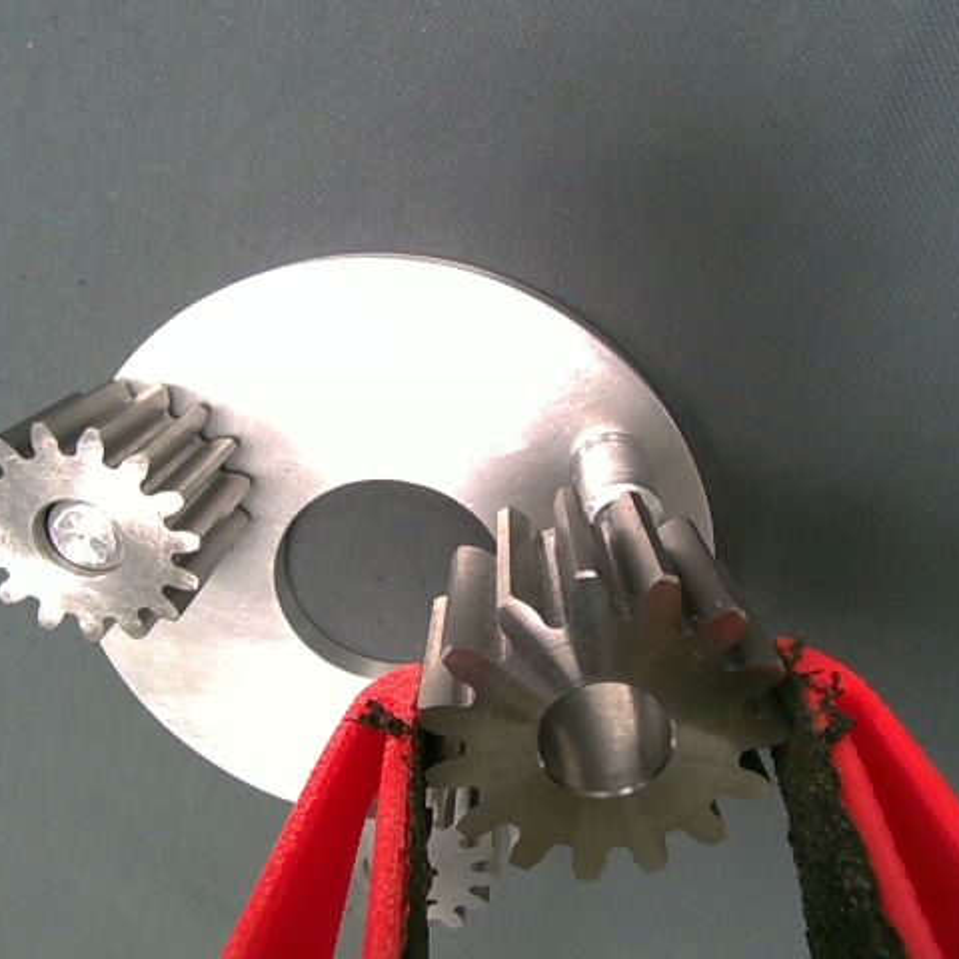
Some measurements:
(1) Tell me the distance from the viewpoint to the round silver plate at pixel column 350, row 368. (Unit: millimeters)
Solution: 143 millimeters.
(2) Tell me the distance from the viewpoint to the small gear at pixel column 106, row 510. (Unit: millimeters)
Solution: 126 millimeters.
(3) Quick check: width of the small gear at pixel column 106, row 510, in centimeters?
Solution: 3.9 centimeters.
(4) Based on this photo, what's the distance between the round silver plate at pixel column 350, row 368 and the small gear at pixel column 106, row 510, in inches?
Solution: 1.9 inches.
